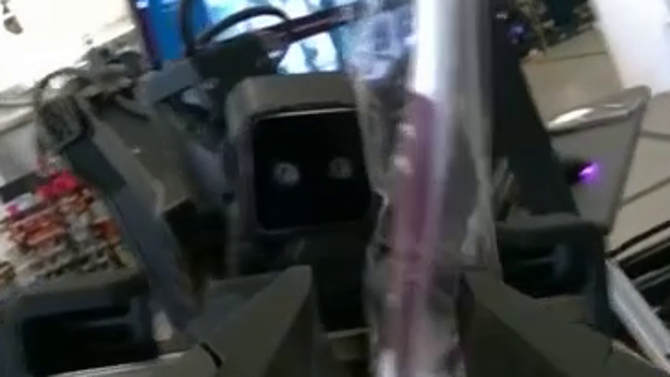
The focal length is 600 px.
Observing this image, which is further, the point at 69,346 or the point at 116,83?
the point at 116,83

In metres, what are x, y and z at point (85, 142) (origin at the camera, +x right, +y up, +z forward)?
(-0.173, 0.032, 0.413)

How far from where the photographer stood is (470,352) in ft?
0.325

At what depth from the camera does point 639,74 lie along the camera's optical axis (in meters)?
3.900

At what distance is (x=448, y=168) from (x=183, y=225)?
0.200 m

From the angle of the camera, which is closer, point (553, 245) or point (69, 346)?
point (69, 346)

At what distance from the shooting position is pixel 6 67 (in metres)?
4.036

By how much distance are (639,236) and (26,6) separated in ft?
13.841

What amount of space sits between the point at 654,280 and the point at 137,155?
0.505 meters

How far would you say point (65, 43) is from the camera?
4018mm

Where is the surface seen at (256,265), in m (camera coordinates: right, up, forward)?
(-0.026, -0.025, 0.196)

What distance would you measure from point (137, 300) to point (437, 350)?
10.0 centimetres

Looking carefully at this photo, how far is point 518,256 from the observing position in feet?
0.661

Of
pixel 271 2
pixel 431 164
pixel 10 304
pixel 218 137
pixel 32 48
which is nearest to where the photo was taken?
pixel 431 164

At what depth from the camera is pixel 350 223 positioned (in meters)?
0.206

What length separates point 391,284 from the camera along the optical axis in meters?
0.109

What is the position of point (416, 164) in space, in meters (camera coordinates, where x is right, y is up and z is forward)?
(0.014, 0.004, 0.101)

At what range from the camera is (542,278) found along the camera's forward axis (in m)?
0.205

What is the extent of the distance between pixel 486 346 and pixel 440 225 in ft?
0.072

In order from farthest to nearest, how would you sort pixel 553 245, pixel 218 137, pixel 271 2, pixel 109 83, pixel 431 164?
pixel 271 2, pixel 109 83, pixel 218 137, pixel 553 245, pixel 431 164

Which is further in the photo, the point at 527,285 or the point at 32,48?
the point at 32,48

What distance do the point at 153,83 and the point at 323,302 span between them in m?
0.118

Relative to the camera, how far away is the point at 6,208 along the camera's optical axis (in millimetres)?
4505
